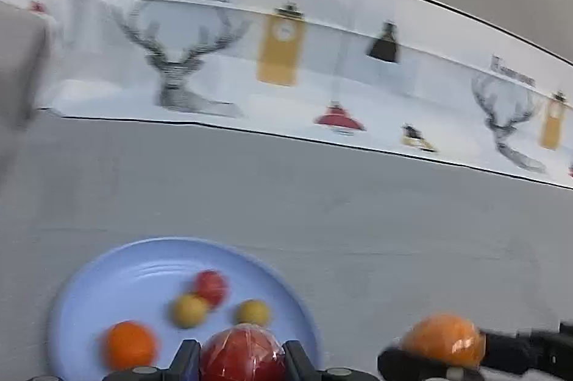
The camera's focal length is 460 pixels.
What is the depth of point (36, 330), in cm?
30.4
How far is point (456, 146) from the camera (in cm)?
71.2
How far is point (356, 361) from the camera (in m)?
0.36
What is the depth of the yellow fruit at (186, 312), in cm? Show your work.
Physical size ≈ 2.8 cm
Endpoints: (175, 324), (201, 297)
Size in the image = √((201 − 175)² + (324 − 297)²) = 37 px
Depth = focal length × physical size ÷ size in the image = 460 × 2.8 ÷ 37 = 34.8 cm
